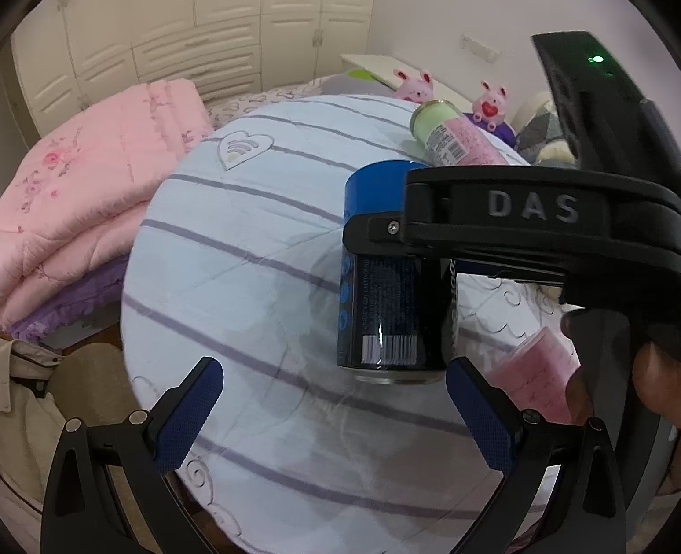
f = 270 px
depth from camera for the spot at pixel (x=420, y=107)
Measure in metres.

0.25 metres

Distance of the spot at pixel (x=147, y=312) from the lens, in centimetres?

15 centimetres

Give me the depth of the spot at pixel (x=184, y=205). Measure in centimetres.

20 centimetres

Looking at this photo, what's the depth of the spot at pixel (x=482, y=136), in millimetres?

216 millimetres

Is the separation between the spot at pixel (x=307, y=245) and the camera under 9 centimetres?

No

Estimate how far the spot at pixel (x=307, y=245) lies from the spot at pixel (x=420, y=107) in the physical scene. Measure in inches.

8 inches

